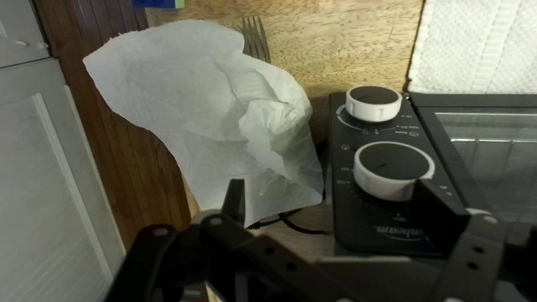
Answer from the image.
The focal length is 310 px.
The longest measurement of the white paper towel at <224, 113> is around 239 mm.
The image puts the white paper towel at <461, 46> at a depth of 282 mm.
